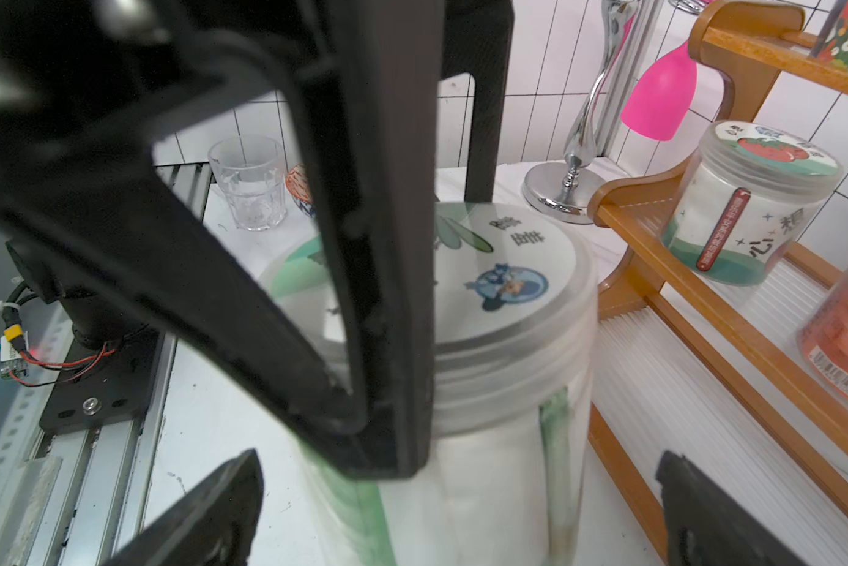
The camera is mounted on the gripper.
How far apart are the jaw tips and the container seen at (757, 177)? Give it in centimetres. approx. 26.8 cm
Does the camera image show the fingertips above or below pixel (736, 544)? above
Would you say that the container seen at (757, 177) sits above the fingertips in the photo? yes
